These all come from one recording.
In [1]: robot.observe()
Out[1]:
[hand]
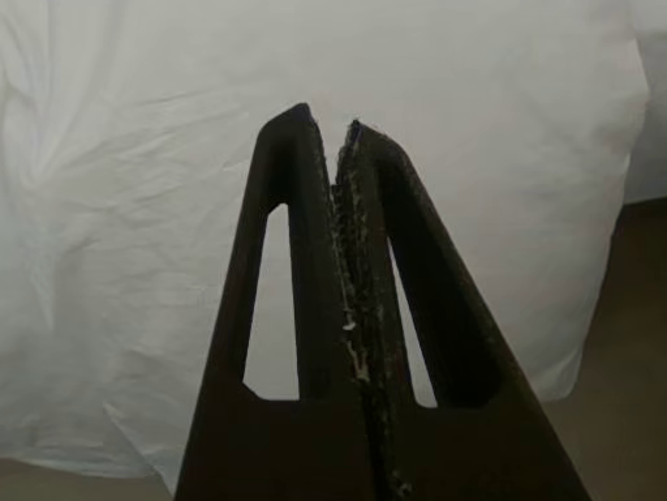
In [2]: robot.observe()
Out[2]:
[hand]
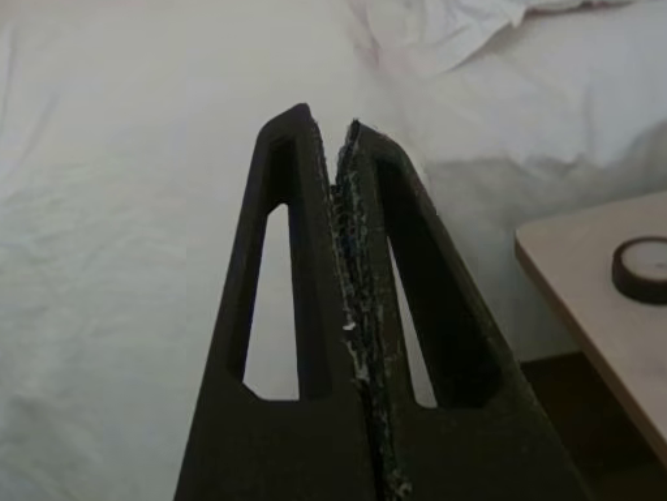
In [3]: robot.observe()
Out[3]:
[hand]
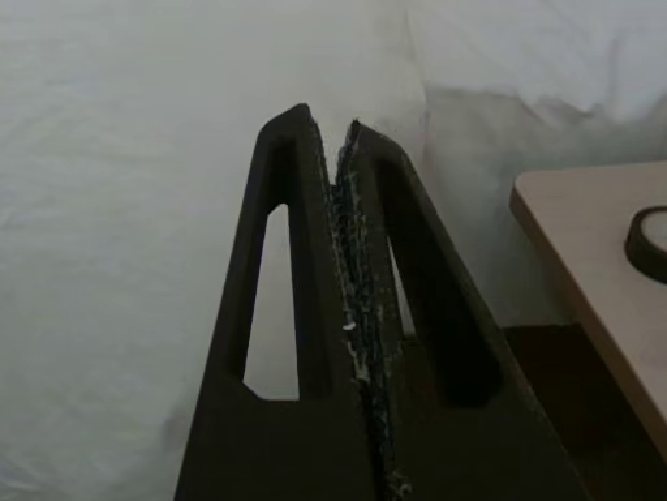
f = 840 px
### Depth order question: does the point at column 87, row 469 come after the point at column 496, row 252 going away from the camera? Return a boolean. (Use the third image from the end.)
true

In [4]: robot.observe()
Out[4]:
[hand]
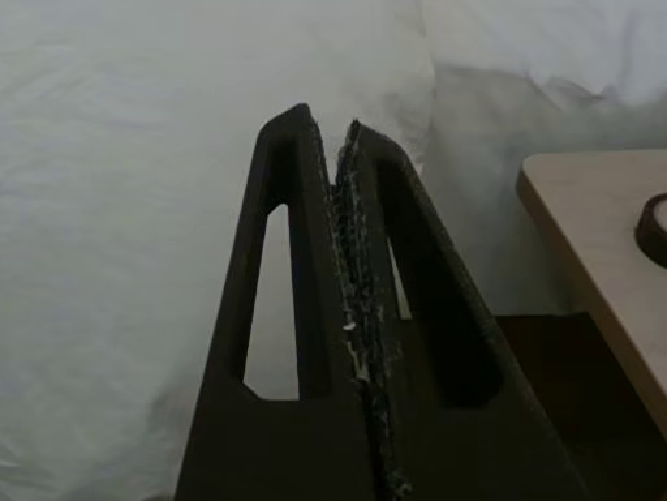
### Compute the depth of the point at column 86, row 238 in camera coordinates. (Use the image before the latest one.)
The point at column 86, row 238 sits about 18.9 inches away.

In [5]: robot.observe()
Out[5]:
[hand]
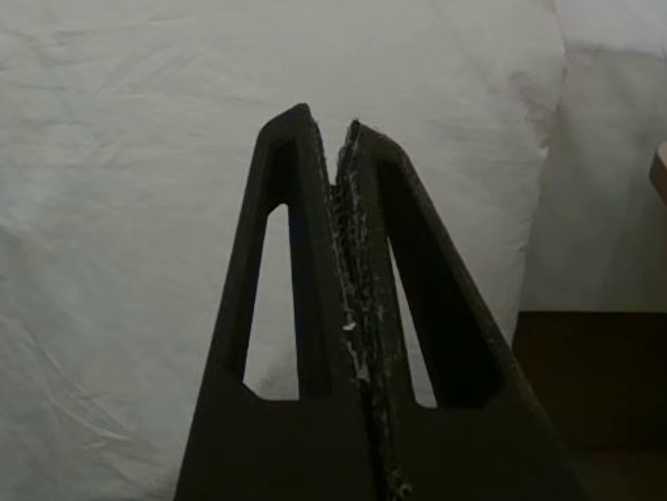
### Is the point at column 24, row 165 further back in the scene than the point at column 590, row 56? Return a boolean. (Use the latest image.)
false

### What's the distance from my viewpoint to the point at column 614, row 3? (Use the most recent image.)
It's 21.3 inches away.

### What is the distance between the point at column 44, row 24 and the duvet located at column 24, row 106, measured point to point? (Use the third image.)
2.0 inches or so.

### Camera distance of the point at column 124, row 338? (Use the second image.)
I'd estimate 23.4 inches.

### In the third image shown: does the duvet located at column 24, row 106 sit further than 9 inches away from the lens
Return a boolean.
true

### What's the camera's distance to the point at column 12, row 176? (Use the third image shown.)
It's about 18.6 inches away.

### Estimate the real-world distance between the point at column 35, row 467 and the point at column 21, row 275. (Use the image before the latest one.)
Looks like 4.6 inches.

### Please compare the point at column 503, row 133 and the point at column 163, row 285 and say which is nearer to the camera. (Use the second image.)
The closer one is the point at column 163, row 285.

